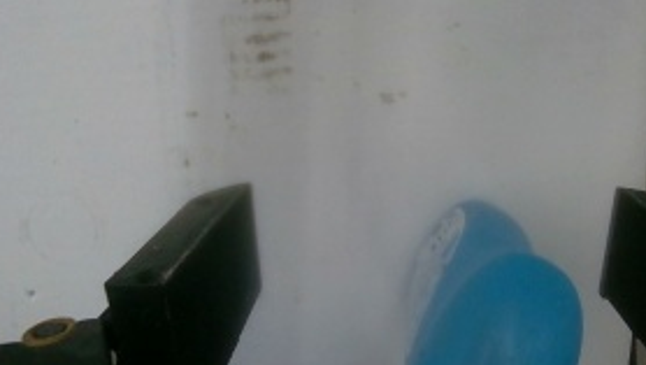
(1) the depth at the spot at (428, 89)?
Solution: 310mm
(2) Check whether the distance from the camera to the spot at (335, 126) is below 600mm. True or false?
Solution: true
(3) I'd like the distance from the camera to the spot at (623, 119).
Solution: 291mm
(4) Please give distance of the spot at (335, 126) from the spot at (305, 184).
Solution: 42mm
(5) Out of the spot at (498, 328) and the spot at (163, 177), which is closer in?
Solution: the spot at (498, 328)
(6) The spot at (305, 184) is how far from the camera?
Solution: 330mm
